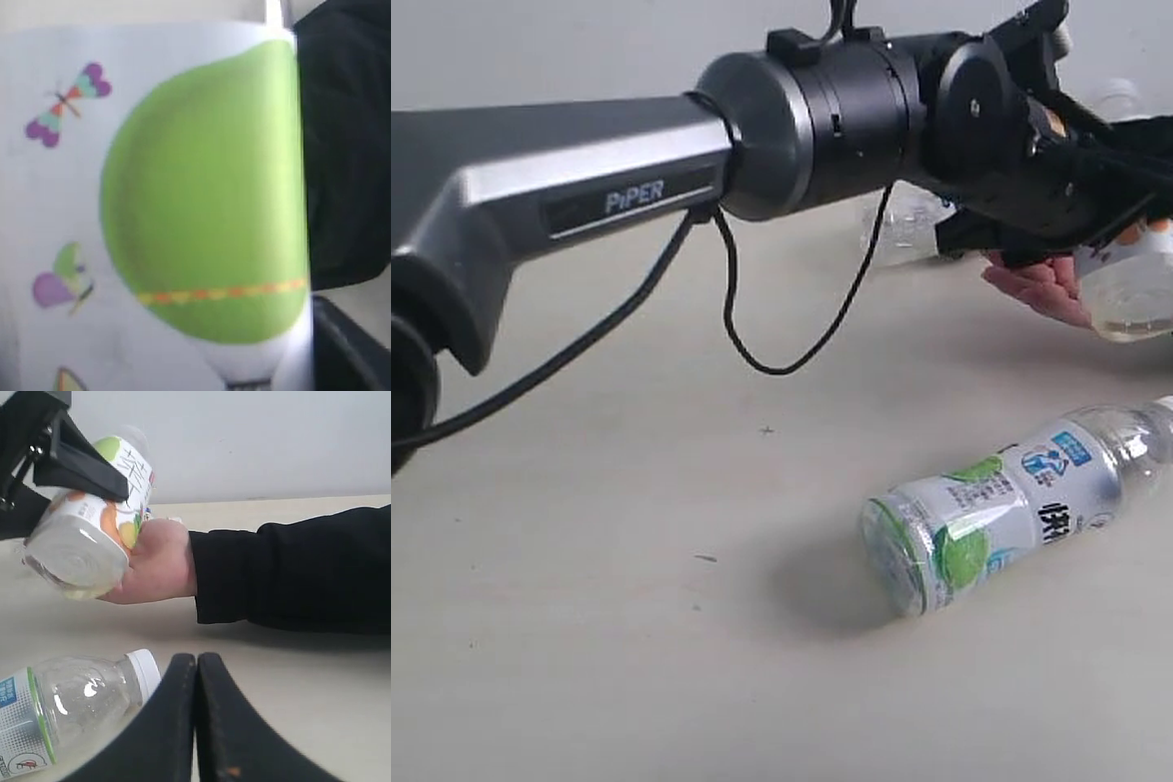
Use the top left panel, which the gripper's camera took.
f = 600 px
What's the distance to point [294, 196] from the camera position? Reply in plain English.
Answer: 10.2 cm from the camera.
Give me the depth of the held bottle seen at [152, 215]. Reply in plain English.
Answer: The depth is 9.0 cm.
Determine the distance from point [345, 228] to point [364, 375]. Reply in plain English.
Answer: They're about 27.7 cm apart.
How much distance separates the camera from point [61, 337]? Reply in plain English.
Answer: Roughly 8.8 cm.
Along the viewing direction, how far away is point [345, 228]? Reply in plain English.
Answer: The depth is 35.8 cm.
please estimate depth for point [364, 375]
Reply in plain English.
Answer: The depth is 8.9 cm.
